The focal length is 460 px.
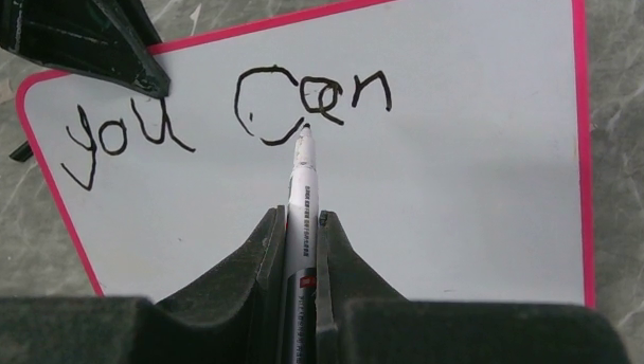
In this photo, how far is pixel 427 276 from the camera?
0.30 meters

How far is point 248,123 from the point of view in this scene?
292mm

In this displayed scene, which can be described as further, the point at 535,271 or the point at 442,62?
the point at 535,271

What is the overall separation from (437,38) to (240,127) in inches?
5.18

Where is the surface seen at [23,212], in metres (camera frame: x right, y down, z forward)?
(-0.328, 0.033, 0.504)

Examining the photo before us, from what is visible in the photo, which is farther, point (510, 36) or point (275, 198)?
point (275, 198)

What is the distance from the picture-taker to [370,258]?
1.008ft

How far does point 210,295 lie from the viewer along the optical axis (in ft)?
0.26

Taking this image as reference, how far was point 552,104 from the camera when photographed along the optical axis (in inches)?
9.99

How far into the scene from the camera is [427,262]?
30.1cm

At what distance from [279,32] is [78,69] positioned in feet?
0.39

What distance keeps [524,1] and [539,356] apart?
0.816 ft

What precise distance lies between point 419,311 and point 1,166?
62.2 cm

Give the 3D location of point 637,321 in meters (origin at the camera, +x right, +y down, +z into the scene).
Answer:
(0.233, 0.103, 0.341)

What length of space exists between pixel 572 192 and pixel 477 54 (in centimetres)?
9.9

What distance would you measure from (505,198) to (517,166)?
0.02 metres

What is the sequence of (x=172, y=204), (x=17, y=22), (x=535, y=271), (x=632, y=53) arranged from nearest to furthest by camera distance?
(x=17, y=22) → (x=535, y=271) → (x=172, y=204) → (x=632, y=53)

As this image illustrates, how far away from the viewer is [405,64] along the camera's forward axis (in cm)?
26.2

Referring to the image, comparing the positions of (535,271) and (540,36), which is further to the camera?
(535,271)

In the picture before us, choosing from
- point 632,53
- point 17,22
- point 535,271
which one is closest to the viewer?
point 17,22

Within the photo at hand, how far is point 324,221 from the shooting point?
0.13 m

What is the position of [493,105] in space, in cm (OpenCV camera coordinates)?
(9.8, -4.4, 26.0)

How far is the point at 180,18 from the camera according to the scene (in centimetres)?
51.6
